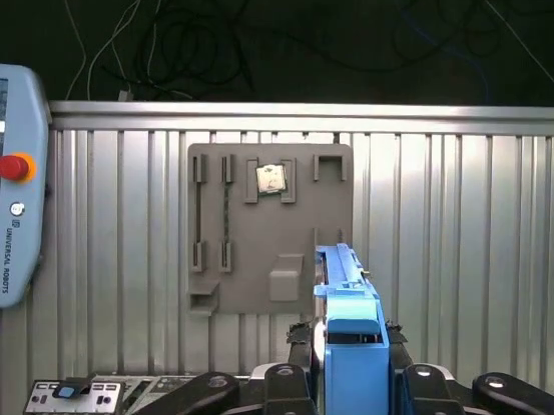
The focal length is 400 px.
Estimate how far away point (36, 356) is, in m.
0.512
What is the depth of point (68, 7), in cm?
132.6
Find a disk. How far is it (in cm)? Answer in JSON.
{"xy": [356, 367], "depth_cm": 12.5}
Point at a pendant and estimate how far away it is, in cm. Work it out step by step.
Pixel: (20, 188)
Edge pixels: (25, 67), (25, 293)
Apparent size = 293 - 67 = 226 px
Physical size ~ 27.5 cm
Distance from the camera = focal length * physical size / apparent size = 400 * 27.5 / 226 = 48.7 cm
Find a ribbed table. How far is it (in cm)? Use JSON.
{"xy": [481, 247], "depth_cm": 51.5}
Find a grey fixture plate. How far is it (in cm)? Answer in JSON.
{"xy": [271, 232], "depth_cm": 50.5}
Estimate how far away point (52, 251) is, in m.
0.510
